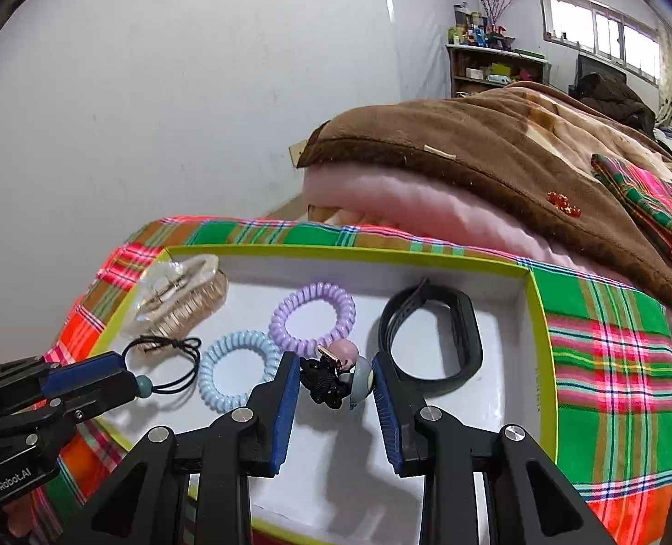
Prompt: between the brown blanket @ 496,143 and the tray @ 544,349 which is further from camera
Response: the brown blanket

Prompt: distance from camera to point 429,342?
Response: 150 millimeters

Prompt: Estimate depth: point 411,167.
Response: 303 millimeters

